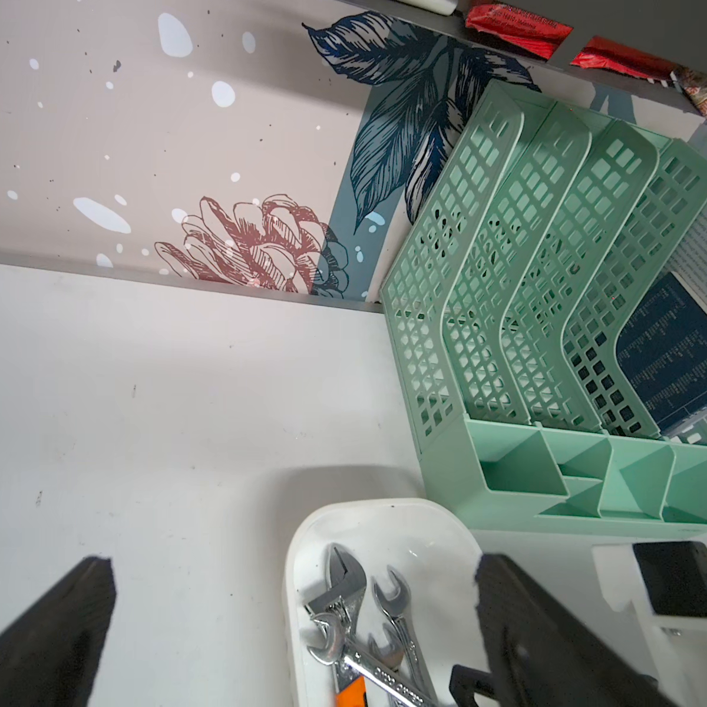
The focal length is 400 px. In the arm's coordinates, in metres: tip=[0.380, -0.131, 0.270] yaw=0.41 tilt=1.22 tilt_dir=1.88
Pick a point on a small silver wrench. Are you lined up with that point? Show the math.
Small silver wrench: pixel (395, 607)
Spot straight below the gripper: (205, 676)
Offset right in the picture: about 0.152 m
Offset up in the picture: about 0.045 m
Picture right, in the arm's axes = (cos(yaw), sin(yaw)) = (cos(0.41), sin(0.41)) = (0.917, 0.399)
Picture up, in the arm's axes = (-sin(yaw), cos(yaw)) = (-0.399, 0.917)
Move = offset right * picture right + offset up * picture up = 0.152 * (0.917, 0.399) + 0.045 * (-0.399, 0.917) = (0.121, 0.102) m
Target = tip + move = (0.380, -0.131) + (0.121, 0.102) = (0.501, -0.029) m
Length of the move = sqrt(0.121^2 + 0.102^2) = 0.158 m
Lined up (within 0.02 m)? 0.158 >= 0.02, so no
